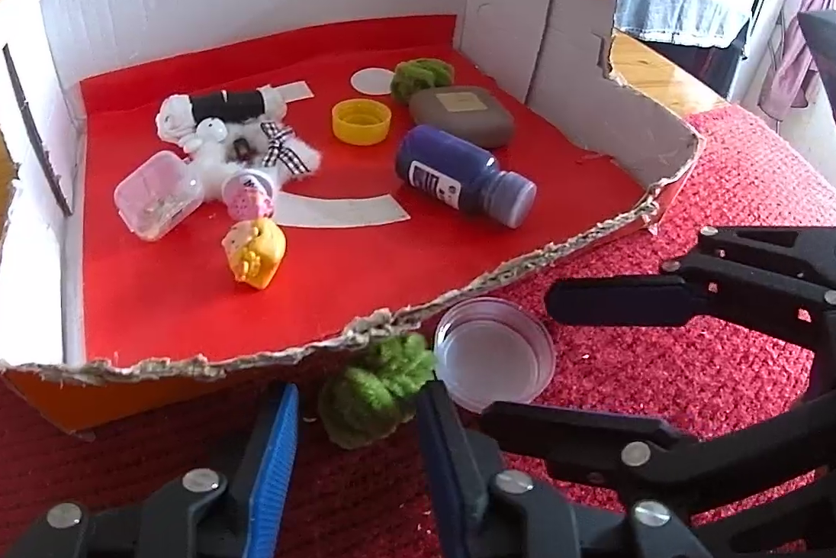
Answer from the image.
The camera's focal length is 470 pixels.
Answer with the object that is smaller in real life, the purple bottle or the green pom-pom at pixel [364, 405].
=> the green pom-pom
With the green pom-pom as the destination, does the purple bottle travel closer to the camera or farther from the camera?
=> closer
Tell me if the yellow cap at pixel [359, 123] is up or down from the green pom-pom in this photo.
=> up
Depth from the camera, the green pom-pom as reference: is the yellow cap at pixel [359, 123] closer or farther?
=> farther
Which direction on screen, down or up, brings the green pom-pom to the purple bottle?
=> up
